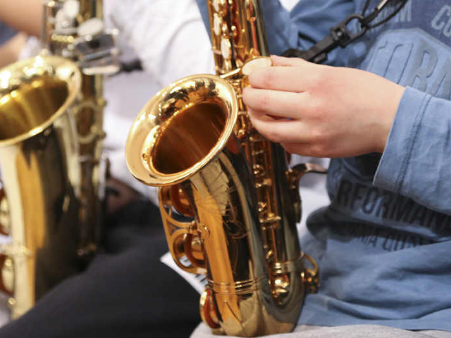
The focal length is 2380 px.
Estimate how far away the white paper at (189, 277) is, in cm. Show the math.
Endpoints: (164, 254), (204, 288)
Physical size ≈ 4.7 cm
Apparent size = √((204 - 164)² + (288 - 254)²) = 52 px
Distance from the camera = focal length · physical size / apparent size = 2380 · 4.7 / 52 = 215.1 cm
